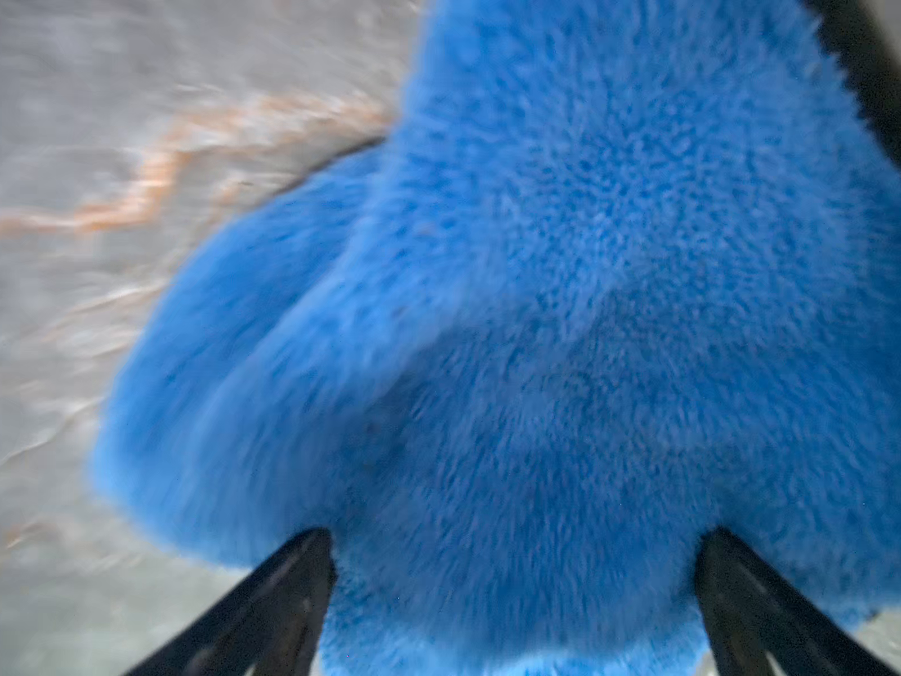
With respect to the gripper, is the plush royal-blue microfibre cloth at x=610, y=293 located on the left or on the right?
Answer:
For the plush royal-blue microfibre cloth at x=610, y=293, it's right.
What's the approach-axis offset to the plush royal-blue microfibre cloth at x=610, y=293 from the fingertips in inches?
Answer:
Still 0.5 inches.
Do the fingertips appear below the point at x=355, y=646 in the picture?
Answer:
No.
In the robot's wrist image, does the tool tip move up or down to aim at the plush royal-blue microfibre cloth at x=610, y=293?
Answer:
Head up to aim at the plush royal-blue microfibre cloth at x=610, y=293.
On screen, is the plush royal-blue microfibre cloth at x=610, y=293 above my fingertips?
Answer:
Yes.
